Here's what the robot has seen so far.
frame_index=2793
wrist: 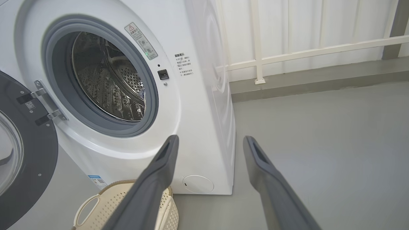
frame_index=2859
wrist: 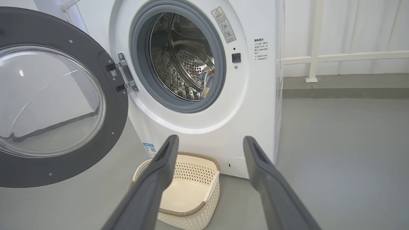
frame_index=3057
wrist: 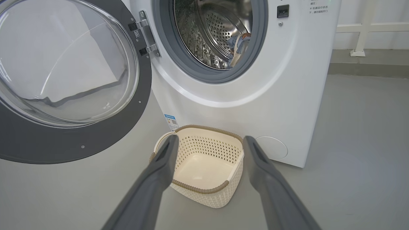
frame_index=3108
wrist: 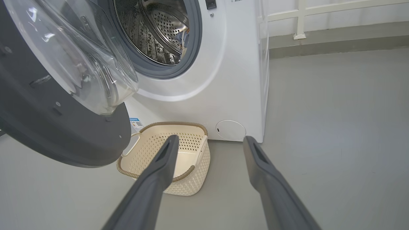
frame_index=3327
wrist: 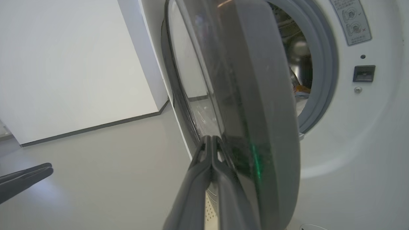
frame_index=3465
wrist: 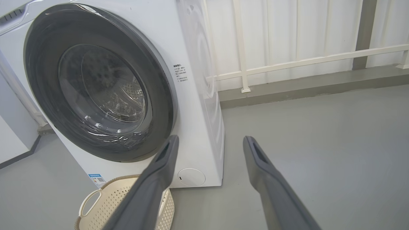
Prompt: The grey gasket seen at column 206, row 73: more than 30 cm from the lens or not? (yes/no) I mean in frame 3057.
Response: Yes

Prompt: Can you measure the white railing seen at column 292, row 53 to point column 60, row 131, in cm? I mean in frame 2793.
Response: Looks like 126.6 cm.

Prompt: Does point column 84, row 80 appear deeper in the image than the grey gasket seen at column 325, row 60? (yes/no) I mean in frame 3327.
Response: Yes

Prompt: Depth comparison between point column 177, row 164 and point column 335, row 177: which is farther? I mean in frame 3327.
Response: Point column 177, row 164.

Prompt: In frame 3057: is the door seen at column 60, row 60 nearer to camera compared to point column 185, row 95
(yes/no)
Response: Yes

